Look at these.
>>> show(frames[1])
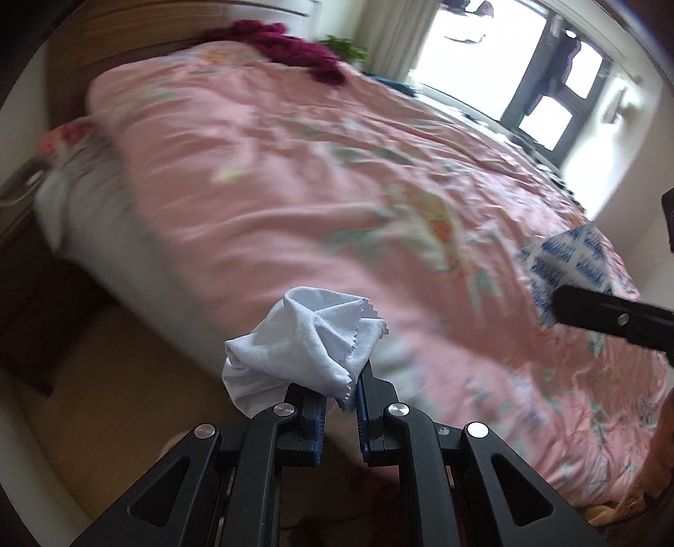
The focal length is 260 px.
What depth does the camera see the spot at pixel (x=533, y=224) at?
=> 0.42 metres.
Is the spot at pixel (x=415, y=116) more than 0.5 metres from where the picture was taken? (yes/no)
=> Yes.
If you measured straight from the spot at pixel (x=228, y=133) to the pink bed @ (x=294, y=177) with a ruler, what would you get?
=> 0.15 metres.
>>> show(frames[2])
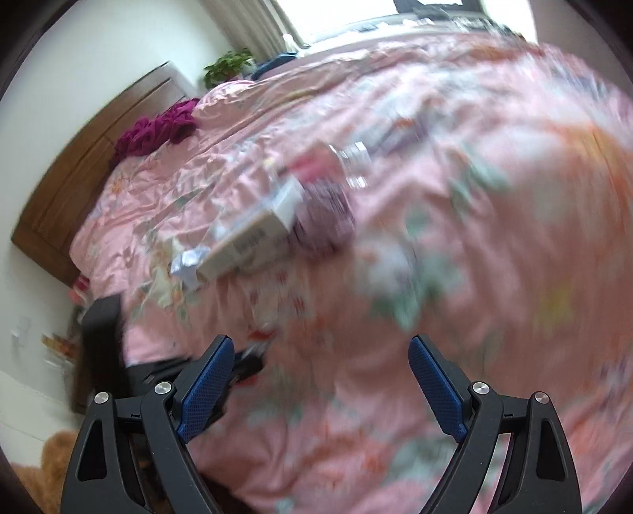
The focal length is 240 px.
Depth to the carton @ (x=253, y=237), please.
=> 0.20 metres.
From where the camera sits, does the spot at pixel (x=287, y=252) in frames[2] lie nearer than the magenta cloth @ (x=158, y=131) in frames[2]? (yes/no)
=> Yes.
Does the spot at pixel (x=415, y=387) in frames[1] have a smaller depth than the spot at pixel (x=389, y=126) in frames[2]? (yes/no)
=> Yes.
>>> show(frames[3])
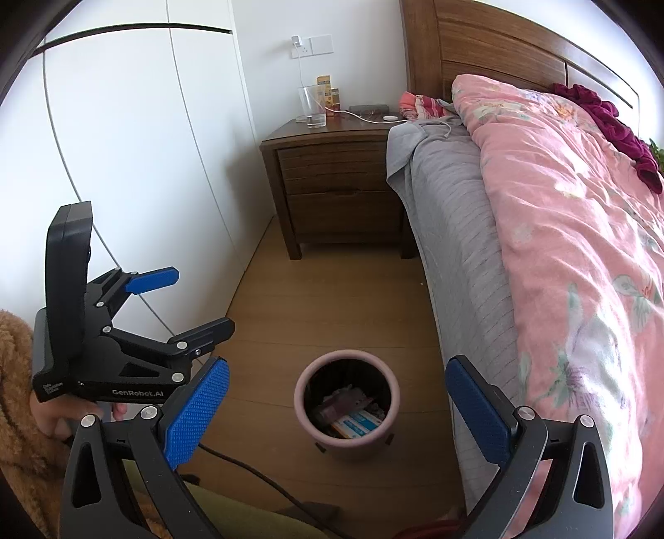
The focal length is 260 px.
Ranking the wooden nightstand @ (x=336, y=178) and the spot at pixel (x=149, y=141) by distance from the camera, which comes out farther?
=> The wooden nightstand @ (x=336, y=178).
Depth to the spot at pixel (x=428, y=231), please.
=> 0.52 metres.
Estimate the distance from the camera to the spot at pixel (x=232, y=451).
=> 0.53 metres.
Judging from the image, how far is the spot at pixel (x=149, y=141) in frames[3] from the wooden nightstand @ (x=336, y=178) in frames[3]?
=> 0.56 metres.
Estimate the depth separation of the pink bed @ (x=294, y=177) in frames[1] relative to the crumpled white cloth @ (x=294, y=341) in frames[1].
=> 0.20 metres.
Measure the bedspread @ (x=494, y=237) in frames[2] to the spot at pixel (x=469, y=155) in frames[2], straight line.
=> 0.09 metres.
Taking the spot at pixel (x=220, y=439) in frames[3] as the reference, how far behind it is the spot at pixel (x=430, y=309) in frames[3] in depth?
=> 0.24 metres.
